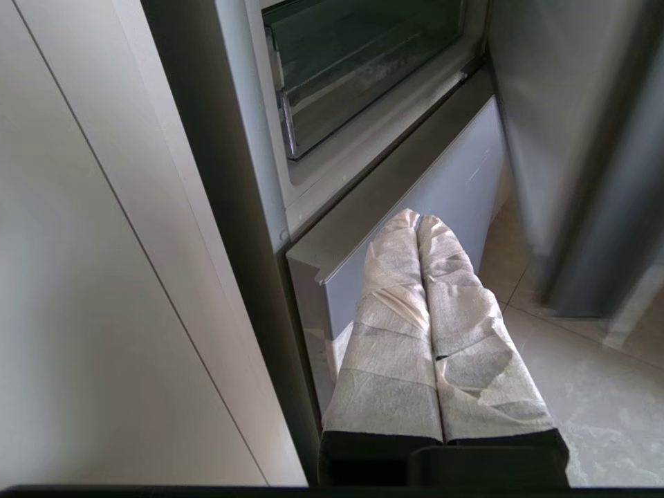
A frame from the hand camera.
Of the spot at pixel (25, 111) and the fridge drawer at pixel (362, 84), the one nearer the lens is the spot at pixel (25, 111).
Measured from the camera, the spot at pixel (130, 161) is 0.32 m away.
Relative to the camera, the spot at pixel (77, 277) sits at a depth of 0.32 m.
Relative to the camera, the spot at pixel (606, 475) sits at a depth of 1.00 m.
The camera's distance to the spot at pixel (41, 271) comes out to 0.30 m.
